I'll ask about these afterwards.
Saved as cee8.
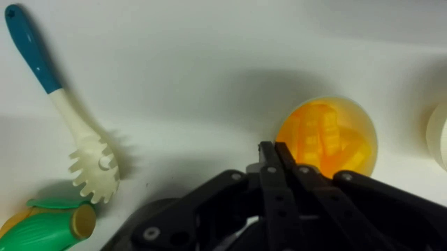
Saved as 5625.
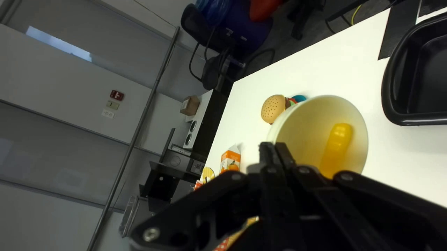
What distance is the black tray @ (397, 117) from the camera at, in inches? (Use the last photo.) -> 12.7 inches.
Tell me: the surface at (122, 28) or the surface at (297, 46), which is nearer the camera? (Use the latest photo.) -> The surface at (297, 46).
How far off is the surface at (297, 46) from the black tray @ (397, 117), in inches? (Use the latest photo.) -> 79.1 inches.
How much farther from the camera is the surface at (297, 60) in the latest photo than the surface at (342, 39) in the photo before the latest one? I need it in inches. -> 17.7 inches.
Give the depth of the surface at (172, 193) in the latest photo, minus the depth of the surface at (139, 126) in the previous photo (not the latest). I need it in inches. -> 89.3 inches.
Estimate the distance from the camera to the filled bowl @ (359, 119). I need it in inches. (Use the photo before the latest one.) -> 7.1 inches.
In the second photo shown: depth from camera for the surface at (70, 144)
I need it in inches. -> 97.5 inches.
